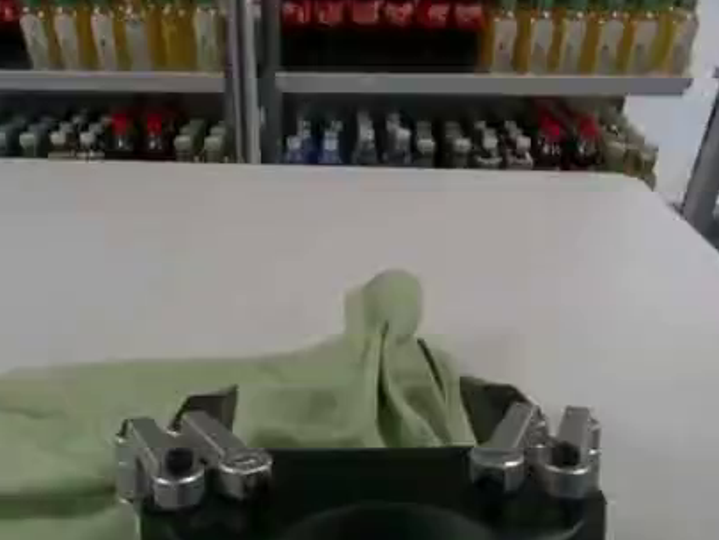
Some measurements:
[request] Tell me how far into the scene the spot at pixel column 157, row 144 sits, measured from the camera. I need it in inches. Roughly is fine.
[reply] 52
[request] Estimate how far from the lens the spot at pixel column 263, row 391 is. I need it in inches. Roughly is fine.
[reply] 12
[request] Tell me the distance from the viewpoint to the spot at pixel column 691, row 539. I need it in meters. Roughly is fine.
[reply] 0.25
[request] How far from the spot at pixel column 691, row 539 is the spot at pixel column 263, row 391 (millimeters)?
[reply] 206
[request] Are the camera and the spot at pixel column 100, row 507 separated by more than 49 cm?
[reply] No
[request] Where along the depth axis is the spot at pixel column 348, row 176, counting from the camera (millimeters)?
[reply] 593
